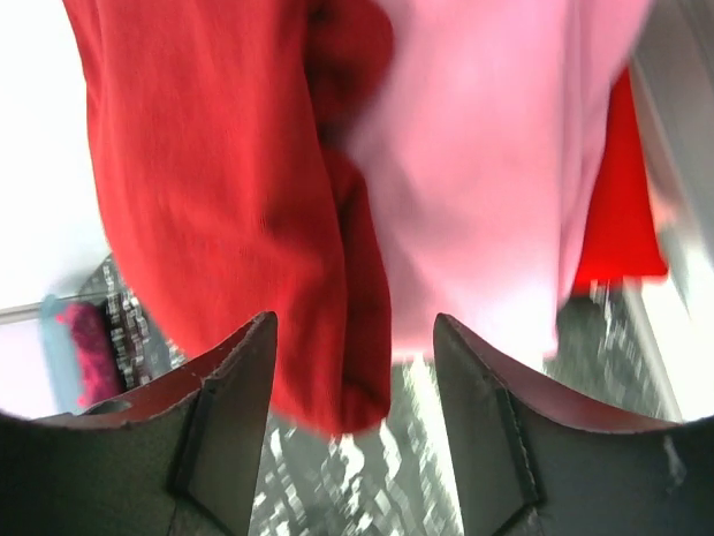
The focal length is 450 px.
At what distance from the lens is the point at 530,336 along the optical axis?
0.644 feet

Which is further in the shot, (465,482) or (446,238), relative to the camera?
(446,238)

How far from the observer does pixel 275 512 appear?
0.505 metres

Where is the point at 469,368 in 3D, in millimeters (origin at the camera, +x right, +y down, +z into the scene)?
(26, 23, 104)

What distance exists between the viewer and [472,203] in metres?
0.181

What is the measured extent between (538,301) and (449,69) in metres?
0.101

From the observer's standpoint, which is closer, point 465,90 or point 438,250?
point 465,90

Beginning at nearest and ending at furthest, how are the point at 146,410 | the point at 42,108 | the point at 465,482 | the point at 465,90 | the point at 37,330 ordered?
the point at 146,410 < the point at 465,482 < the point at 465,90 < the point at 42,108 < the point at 37,330

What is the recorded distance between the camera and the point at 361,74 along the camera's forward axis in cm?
16.0

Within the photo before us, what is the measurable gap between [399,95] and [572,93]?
0.061 meters

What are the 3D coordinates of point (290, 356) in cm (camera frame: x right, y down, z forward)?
(-2.4, 3.2, 16.1)

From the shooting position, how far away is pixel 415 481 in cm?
34.6

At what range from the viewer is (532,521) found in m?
0.069

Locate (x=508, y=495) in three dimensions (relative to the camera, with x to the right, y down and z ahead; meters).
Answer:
(0.026, 0.040, 0.077)

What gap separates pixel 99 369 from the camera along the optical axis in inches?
33.35

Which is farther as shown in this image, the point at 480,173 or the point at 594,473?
the point at 480,173

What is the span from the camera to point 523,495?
70 mm

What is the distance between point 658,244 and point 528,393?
0.440 feet

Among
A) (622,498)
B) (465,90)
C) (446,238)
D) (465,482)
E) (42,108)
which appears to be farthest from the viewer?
(42,108)

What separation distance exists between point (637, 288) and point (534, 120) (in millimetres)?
116

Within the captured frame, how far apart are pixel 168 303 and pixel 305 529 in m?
0.368

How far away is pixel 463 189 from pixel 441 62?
0.156ft

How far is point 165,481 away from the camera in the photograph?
6.5 centimetres
